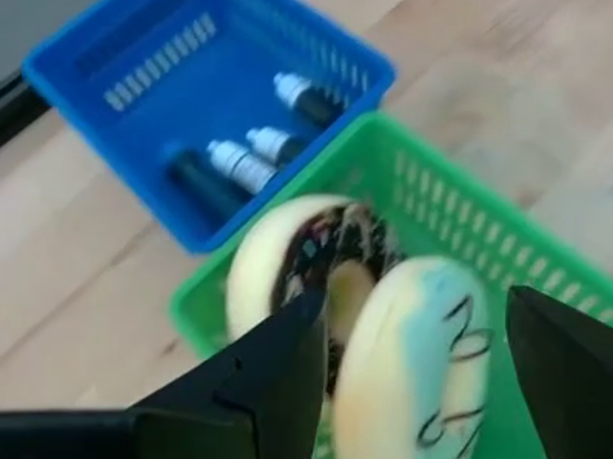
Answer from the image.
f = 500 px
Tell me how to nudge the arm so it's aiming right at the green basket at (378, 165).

7 mm left / 1 mm up

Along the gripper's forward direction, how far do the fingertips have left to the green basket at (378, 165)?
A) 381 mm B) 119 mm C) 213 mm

B

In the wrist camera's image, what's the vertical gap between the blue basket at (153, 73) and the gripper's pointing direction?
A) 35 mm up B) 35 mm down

A

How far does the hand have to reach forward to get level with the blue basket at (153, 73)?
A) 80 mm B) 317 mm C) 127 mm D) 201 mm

D

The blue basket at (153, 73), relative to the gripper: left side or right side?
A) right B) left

B

